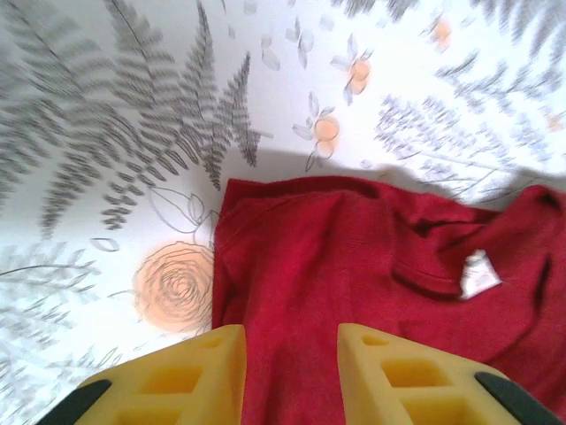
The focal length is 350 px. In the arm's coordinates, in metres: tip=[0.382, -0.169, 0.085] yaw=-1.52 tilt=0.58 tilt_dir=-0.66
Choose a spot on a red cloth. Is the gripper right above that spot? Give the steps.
Red cloth: at (371, 266)
Spot straight below the gripper: (249, 302)
Offset right in the image ≈ 0.049 m
Offset up in the image ≈ 0.011 m
Image right, in the arm's axes = (cos(yaw), sin(yaw)) = (cos(-1.52), sin(-1.52)) = (0.051, -0.999)
Image up, in the arm's axes = (-sin(yaw), cos(yaw)) = (0.999, 0.051)
Move = offset right · image right + offset up · image up = 0.049 · (0.051, -0.999) + 0.011 · (0.999, 0.051) = (0.013, -0.048) m
Goal = tip + move = (0.382, -0.169) + (0.013, -0.048) = (0.395, -0.217) m
Length of the move = √(0.013² + (-0.048)²) = 0.050 m
Lined up (within 0.02 m)? 0.050 ≥ 0.02, so no
